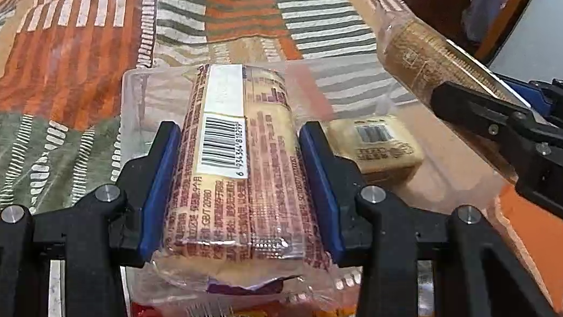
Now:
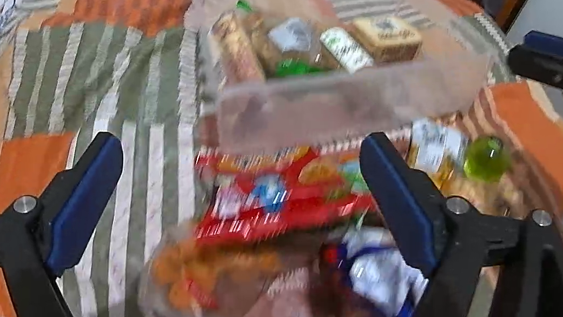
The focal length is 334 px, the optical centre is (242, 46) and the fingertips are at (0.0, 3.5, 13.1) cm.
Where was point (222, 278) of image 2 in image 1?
out of view
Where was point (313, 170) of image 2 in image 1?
out of view
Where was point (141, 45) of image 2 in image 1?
[65, 148]
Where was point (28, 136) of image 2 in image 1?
out of view
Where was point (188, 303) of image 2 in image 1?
out of view
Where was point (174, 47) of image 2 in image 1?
[106, 152]
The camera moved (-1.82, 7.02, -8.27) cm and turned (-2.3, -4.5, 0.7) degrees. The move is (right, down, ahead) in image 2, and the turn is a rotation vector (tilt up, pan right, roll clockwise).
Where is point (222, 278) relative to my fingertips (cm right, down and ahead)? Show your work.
In image 1: out of view, so can't triangulate
Depth by eye ≈ 15.0 cm
Right of the camera ≈ -1.1 cm
Down from the camera ≈ 12.8 cm
Offset = (right, down, depth) − fingertips = (-1.1, 12.8, 15.0) − (0.0, 3.5, 13.1) = (-1.1, 9.3, 1.9) cm
Would closing now pinch that exact spot? no
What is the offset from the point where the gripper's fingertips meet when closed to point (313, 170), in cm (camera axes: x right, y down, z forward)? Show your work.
In image 1: out of view, so can't triangulate
Depth by eye ≈ 18.3 cm
Right of the camera ≈ 4.2 cm
Down from the camera ≈ 7.3 cm
Offset = (right, down, depth) − fingertips = (4.2, 7.3, 18.3) − (0.0, 3.5, 13.1) = (4.2, 3.8, 5.2) cm
Would closing now pinch that exact spot? no
